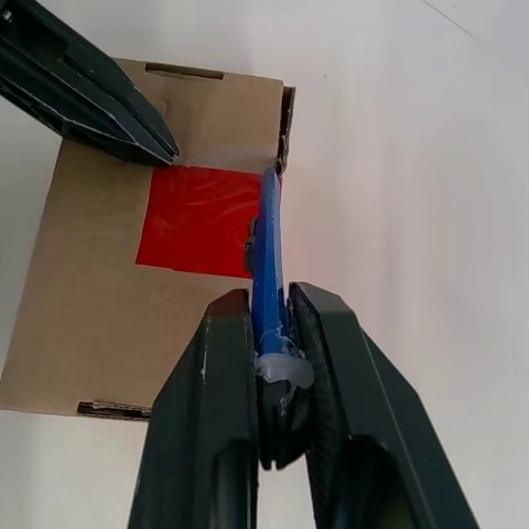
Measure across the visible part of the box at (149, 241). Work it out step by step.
True size ≈ 13.6 cm
Endpoints: (105, 415), (194, 68)
Size in pixels = √((194 - 105)² + (415 - 68)²) = 358 px
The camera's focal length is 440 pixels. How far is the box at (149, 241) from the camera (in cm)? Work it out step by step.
Depth = focal length × true size / size in pixels = 440 × 13.6 / 358 = 16.7 cm
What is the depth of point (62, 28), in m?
0.137
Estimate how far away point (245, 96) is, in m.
0.176
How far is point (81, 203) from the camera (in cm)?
15.9
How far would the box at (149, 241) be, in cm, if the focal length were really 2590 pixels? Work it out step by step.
Depth = focal length × true size / size in pixels = 2590 × 13.6 / 358 = 98.4 cm
